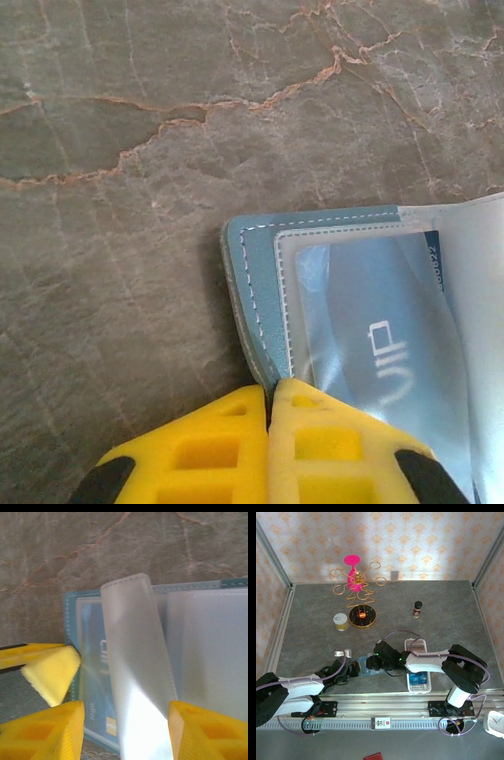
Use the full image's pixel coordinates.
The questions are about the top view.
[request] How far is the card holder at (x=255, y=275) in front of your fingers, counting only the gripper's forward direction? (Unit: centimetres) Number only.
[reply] 1.4
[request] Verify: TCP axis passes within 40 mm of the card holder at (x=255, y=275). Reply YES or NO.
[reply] YES
